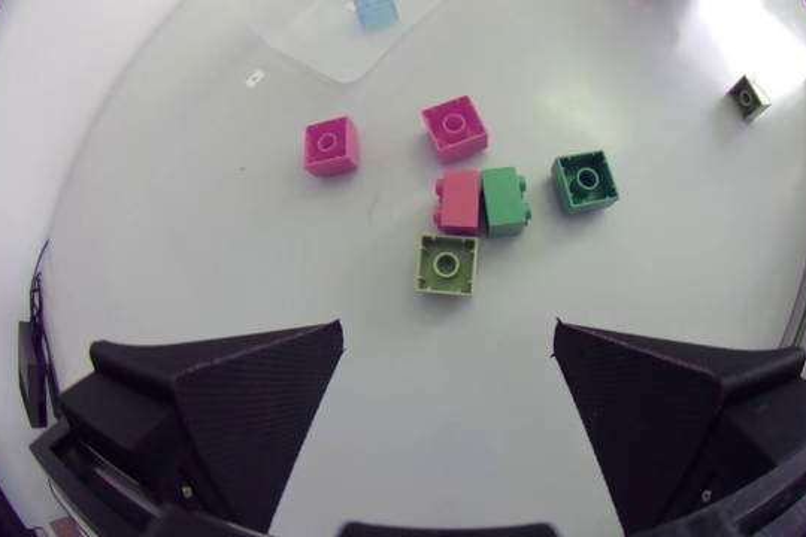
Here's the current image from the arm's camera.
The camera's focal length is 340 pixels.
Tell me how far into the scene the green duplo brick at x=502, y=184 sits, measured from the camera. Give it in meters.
0.174 meters
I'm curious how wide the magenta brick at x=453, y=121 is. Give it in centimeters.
3.1 centimeters
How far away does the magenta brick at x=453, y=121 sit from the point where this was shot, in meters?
0.198 meters
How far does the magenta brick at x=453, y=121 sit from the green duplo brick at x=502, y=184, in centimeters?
5.5 centimeters
